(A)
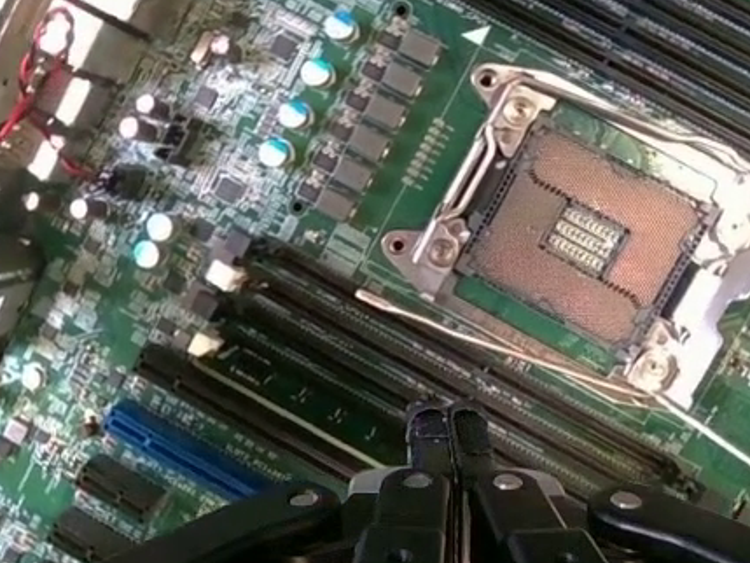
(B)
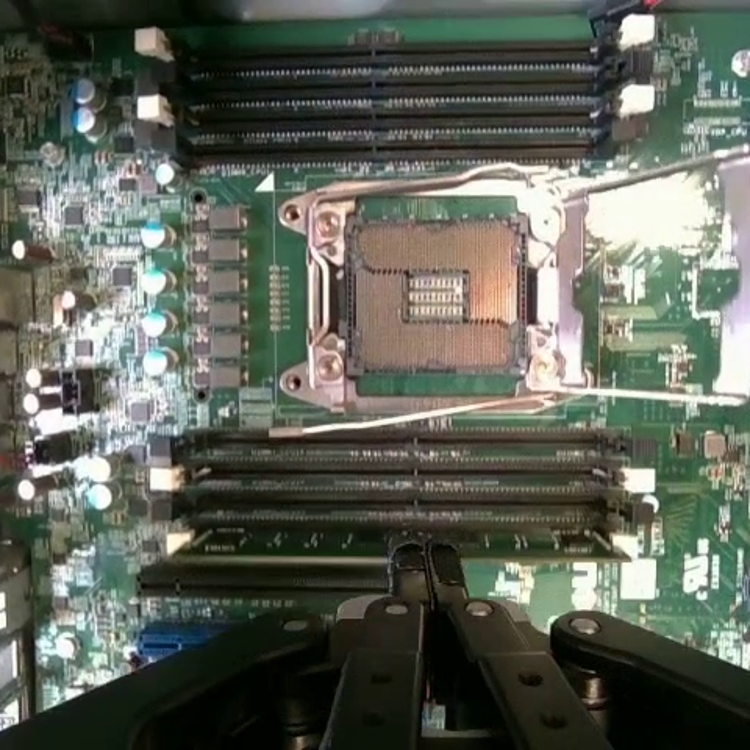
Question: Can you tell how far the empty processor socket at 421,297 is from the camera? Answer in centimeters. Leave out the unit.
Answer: 20.2

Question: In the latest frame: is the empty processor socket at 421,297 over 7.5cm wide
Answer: Nope.

